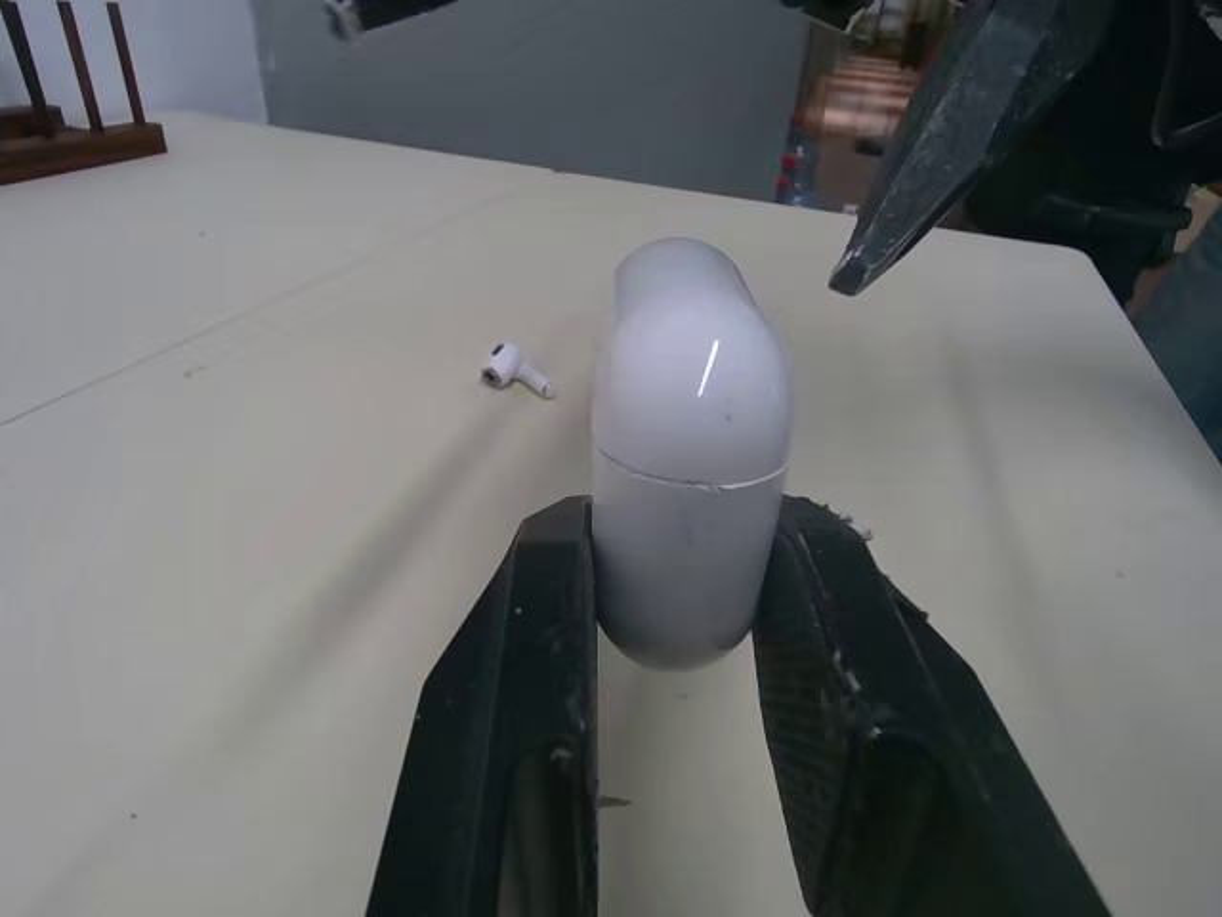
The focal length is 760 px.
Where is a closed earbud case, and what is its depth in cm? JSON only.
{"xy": [688, 476], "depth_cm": 7.0}
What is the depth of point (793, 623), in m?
0.072
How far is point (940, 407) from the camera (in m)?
0.278
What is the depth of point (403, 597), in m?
0.179
